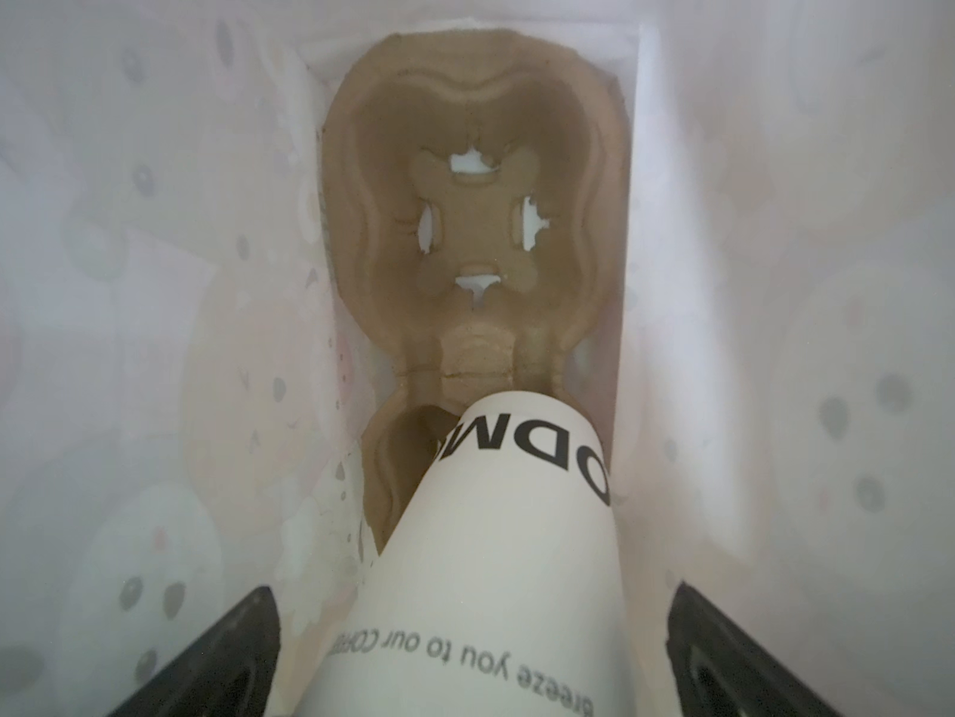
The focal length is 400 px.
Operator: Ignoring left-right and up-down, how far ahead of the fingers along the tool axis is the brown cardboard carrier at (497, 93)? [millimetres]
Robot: 107
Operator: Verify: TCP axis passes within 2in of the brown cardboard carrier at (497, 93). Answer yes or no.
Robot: no
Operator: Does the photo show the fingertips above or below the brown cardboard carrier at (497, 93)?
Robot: below
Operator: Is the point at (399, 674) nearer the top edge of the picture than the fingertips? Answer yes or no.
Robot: no
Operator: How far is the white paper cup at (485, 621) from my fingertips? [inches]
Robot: 0.6
